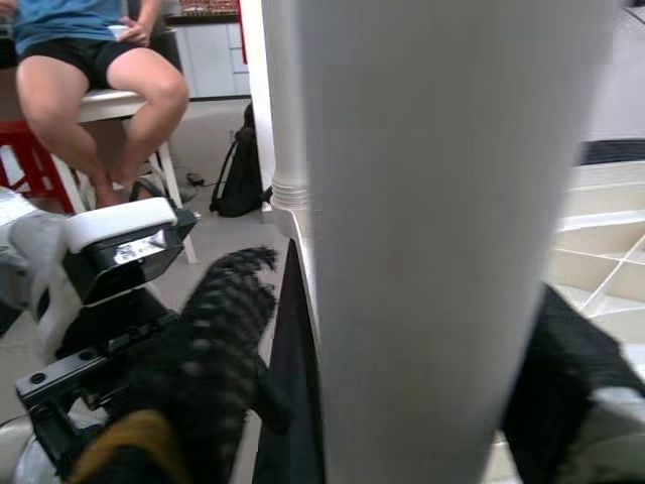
From the viewpoint of this photo, the spot at (223, 271) is 8.2 centimetres away.
Comparing the spot at (296, 193) with the spot at (340, 437), the nearer to the camera is the spot at (340, 437).
As far as I can tell, the spot at (133, 58) is 99.7 centimetres from the camera.
Depth comparison of the spot at (139, 149) and the spot at (67, 362): the farther is the spot at (139, 149).
From where the picture was taken, the spot at (145, 275) is about 16.6 centimetres away.
